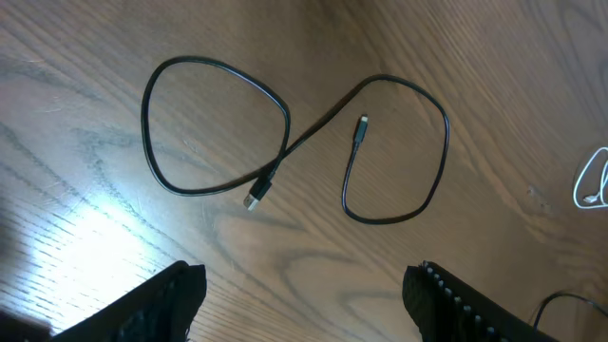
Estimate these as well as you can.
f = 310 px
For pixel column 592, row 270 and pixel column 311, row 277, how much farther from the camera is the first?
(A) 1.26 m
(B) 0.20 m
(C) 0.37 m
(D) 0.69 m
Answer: B
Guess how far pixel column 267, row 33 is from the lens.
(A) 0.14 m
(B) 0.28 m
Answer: B
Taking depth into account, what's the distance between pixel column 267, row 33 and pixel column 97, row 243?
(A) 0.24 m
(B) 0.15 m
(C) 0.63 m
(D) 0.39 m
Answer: A
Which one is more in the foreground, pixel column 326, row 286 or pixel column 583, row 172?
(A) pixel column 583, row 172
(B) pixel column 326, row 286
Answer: B
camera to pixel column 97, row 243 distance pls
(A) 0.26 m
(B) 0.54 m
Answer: A
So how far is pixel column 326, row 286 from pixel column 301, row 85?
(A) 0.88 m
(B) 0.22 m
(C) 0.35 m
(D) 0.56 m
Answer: B
